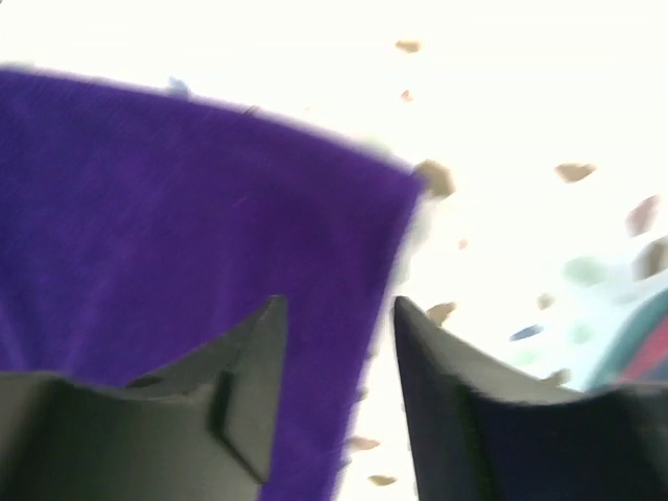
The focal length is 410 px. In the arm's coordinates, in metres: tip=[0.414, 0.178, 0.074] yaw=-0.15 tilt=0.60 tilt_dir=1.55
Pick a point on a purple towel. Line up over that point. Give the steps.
Purple towel: at (159, 213)
Going straight down, the gripper lands at: (349, 261)
Offset right in the image ≈ -0.096 m
Offset up in the image ≈ 0.023 m
Image right, in the arm's axes = (cos(yaw), sin(yaw)) = (cos(-0.15), sin(-0.15)) = (0.989, -0.149)
Image up, in the arm's axes = (-sin(yaw), cos(yaw)) = (0.149, 0.989)
Move = offset right * image right + offset up * image up = -0.096 * (0.989, -0.149) + 0.023 * (0.149, 0.989) = (-0.092, 0.037) m
Goal = tip + move = (0.414, 0.178) + (-0.092, 0.037) = (0.322, 0.215) m
Length of the move = sqrt((-0.092)^2 + 0.037^2) = 0.099 m
Lined up before moving (within 0.02 m)? 0.099 >= 0.02, so no
